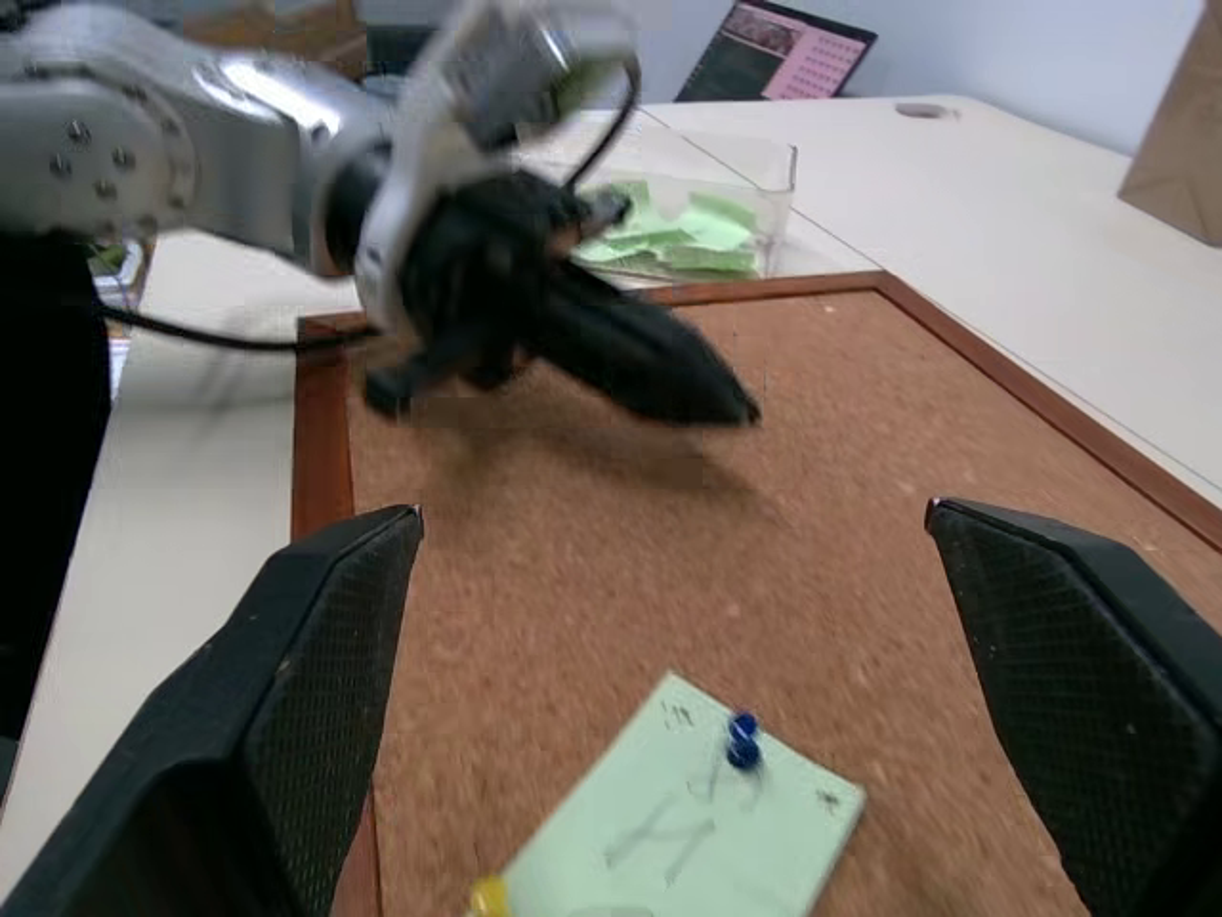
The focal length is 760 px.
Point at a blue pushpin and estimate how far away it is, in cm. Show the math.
Position in the image: (741, 738)
Edge pixels: (743, 711), (743, 770)
Span in the image = 770 - 711 = 59 px
True span ~ 1.3 cm
Depth = focal length * true span / span in the image = 760 * 1.3 / 59 = 16.7 cm
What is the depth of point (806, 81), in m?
0.852
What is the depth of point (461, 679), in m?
0.181
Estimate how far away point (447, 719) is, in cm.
17.1
